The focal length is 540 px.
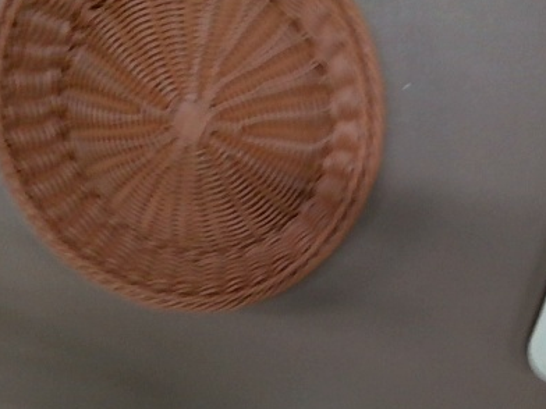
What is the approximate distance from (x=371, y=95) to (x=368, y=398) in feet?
0.919

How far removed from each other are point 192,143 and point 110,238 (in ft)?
0.342

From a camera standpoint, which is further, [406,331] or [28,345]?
[28,345]

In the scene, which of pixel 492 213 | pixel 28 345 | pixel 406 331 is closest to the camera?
pixel 492 213

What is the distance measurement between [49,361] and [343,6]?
42.2cm

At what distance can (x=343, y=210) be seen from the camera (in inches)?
15.46

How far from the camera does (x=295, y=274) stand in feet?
1.333

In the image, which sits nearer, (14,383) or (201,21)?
(201,21)

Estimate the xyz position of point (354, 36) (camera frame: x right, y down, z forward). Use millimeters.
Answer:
(55, -111, 369)

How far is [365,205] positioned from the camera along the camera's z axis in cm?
44.6

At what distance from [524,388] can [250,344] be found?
0.829 feet

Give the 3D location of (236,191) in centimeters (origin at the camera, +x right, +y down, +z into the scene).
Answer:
(-2.9, -1.0, 44.9)

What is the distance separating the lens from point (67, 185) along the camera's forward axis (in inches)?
17.97

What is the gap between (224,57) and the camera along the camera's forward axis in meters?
0.427

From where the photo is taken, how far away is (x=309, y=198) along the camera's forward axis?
0.433m

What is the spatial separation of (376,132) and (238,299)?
0.533 feet

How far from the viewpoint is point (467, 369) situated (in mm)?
463

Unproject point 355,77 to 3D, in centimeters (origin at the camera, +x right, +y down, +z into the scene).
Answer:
(5.8, -8.8, 38.0)

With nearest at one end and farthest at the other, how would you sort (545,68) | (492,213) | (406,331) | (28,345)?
1. (545,68)
2. (492,213)
3. (406,331)
4. (28,345)

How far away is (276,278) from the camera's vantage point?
0.408 meters

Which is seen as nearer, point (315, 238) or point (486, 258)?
point (315, 238)

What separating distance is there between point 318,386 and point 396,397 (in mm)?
73

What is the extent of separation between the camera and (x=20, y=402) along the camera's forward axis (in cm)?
54.8
